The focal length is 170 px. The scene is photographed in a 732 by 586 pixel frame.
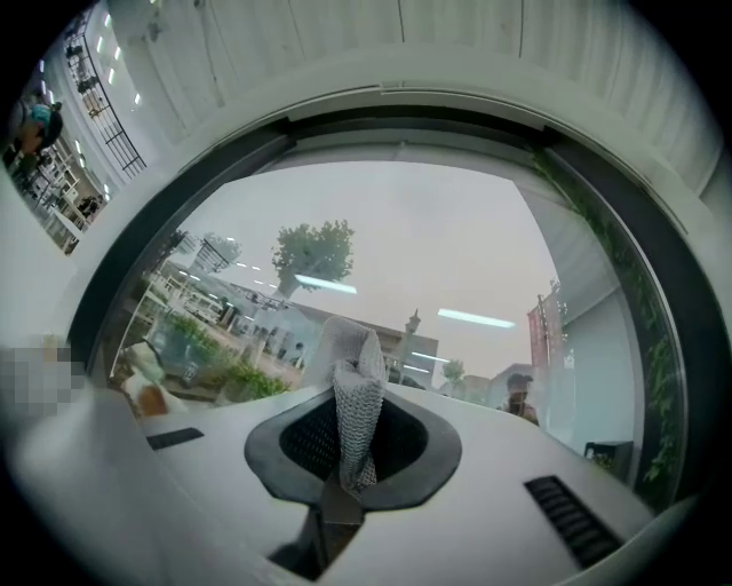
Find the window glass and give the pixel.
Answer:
(400, 229)

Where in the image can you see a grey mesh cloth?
(355, 406)

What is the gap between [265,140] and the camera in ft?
2.917
